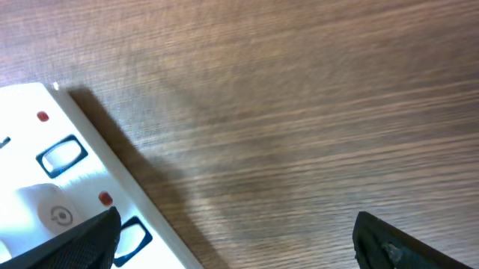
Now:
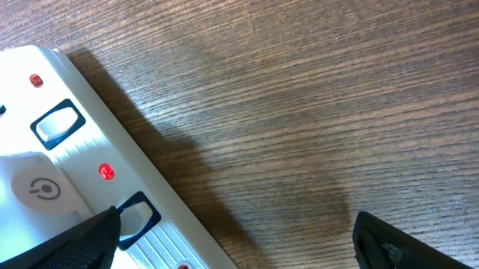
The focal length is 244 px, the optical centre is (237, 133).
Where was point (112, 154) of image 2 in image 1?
[112, 184]
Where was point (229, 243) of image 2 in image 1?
[206, 260]
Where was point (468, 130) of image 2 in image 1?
[382, 174]
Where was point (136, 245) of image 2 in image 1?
[129, 263]
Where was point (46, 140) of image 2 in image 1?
[50, 170]
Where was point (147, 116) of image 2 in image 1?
[139, 149]
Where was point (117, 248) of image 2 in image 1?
[112, 266]
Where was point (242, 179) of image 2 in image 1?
[219, 206]
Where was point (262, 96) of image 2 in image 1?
[239, 140]
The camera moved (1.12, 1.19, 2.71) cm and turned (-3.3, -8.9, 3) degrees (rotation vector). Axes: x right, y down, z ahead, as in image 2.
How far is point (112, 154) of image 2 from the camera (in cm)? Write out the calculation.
Match in image 1: (112, 184)
Lens distortion: small
Without the rotation = (112, 184) rotated by (3.3, 8.9, -3) degrees = (160, 172)
Shift in x = 160 − 112 = 48 px
Pixels from centre = 160 − 237 = -77 px
Depth = (focal length × move right − pixels from centre × move ahead) ÷ shift = (244 × 1.12 − (-77) × 2.71) ÷ 48 = (273.28 − (-208.67)) ÷ 48 = 481.95 ÷ 48 = 10.0 cm
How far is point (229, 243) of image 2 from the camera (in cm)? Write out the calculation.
Match in image 1: (206, 260)
Lens distortion: small
Without the rotation = (206, 260) rotated by (3.3, 8.9, -3) degrees = (250, 242)
Shift in x = 250 − 229 = 21 px
Pixels from centre = 250 − 237 = 13 px
Depth = (focal length × move right − pixels from centre × move ahead) ÷ shift = (244 × 1.12 − 13 × 2.71) ÷ 21 = (273.28 − 35.23) ÷ 21 = 238.05 ÷ 21 = 11.3 cm
